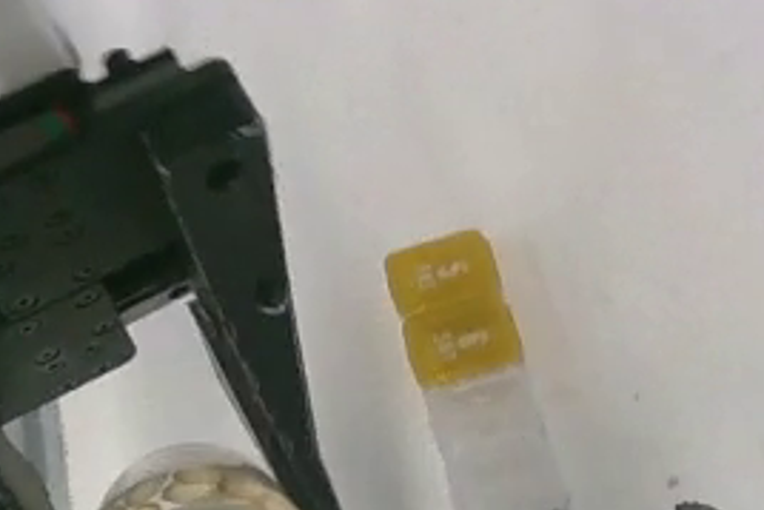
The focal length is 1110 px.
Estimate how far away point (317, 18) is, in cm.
50.7
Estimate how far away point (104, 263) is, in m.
0.238
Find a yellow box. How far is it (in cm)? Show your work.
Location: (451, 269)
Edge pixels: (390, 281), (494, 263)
Apparent size = √((494 - 390)² + (281 - 263)²) = 106 px
Physical size ≈ 4.0 cm
Distance from the camera = focal length · physical size / apparent size = 1110 · 4.0 / 106 = 41.9 cm
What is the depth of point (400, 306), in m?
0.428
